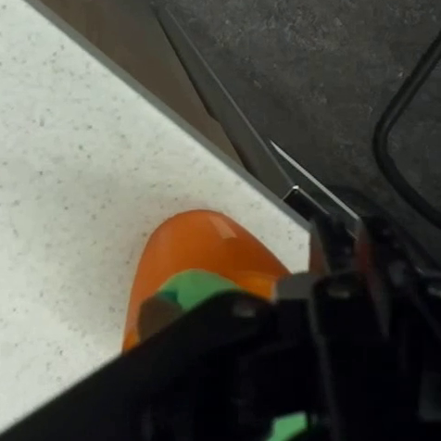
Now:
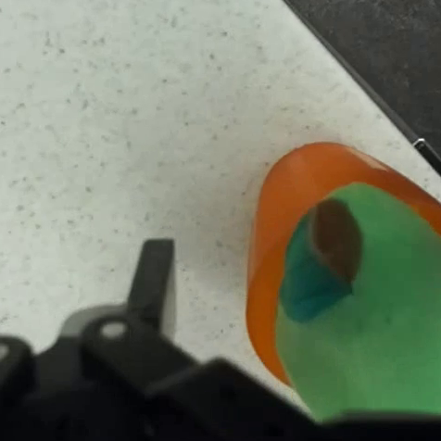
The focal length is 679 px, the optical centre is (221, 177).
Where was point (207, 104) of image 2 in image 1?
[83, 188]
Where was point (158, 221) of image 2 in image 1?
[53, 296]
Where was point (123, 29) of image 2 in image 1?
out of view
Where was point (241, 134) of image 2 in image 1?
[117, 211]
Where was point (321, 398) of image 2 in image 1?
out of view
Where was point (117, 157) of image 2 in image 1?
[6, 244]
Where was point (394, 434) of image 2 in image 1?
on the gripper
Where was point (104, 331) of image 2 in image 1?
on the gripper
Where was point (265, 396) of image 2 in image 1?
on the gripper
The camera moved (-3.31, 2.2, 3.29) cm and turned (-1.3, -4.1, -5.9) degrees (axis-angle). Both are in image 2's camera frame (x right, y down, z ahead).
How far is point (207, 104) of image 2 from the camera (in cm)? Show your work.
Match in image 1: (83, 188)
Lens distortion: small
Without the rotation = (83, 188) rotated by (1.3, 4.1, 5.9) degrees = (133, 161)
Disparity in x = 133 - 207 = -74 px
Pixels from centre = 133 - 221 = -88 px
Depth = (focal length * move right - pixels from centre * move ahead) / disparity = (679 * (-3.31) - (-88) * 3.29) / (-74) = (-2247.49 - (-289.52)) / (-74) = -1957.97 / (-74) = 26.5 cm
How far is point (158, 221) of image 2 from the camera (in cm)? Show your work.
Match in image 1: (53, 296)
Lens distortion: small
Without the rotation = (53, 296) rotated by (1.3, 4.1, 5.9) degrees = (94, 263)
Disparity in x = 94 - 158 = -64 px
Pixels from centre = 94 - 221 = -127 px
Depth = (focal length * move right - pixels from centre * move ahead) / disparity = (679 * (-3.31) - (-127) * 3.29) / (-64) = (-2247.49 - (-417.83)) / (-64) = -1829.66 / (-64) = 28.6 cm
